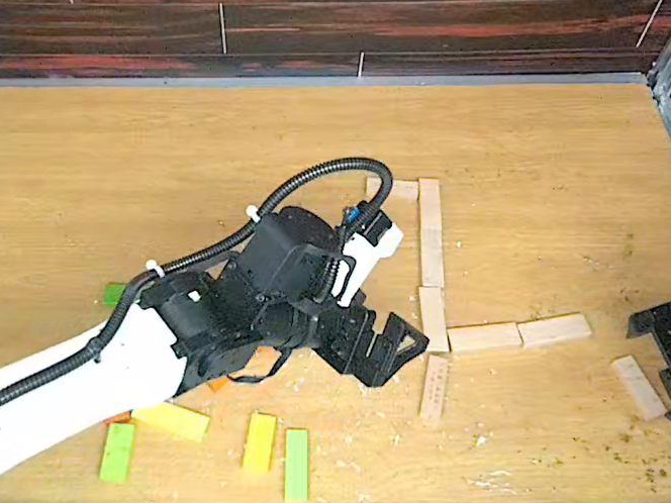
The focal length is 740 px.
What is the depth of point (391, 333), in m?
0.661
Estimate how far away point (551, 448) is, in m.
0.853
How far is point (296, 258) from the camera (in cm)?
58.1
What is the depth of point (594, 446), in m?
0.858
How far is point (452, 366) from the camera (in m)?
0.910
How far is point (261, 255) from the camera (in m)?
0.586
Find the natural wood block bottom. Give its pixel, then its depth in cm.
(435, 390), 88.3 cm
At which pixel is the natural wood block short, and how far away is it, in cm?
(467, 337), 91.0 cm
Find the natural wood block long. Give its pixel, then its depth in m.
(429, 190), 1.066 m
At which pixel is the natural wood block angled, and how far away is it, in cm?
(556, 328), 95.7 cm
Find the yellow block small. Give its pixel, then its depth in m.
(258, 458), 0.837 m
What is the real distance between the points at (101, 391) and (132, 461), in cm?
39.4
